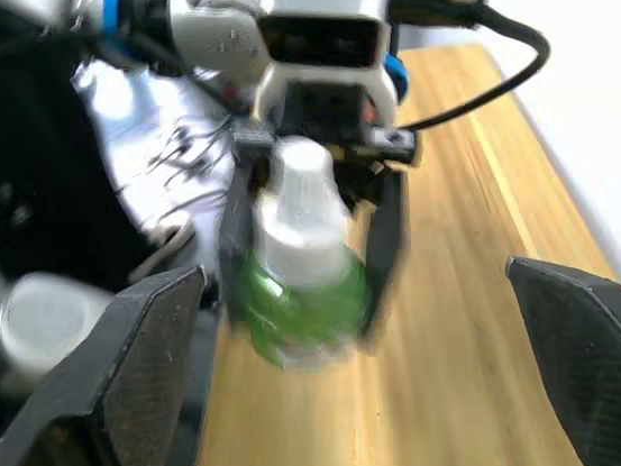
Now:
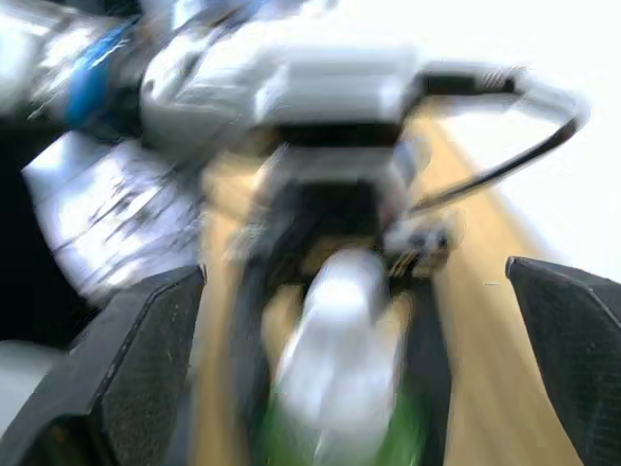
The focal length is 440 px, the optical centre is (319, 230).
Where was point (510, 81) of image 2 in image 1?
moved
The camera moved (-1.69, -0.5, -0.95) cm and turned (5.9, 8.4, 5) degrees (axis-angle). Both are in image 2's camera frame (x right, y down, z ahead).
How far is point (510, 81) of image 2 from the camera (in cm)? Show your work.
Same point in image 1: it moved, so can't triangulate
Depth ≈ 12.1 cm
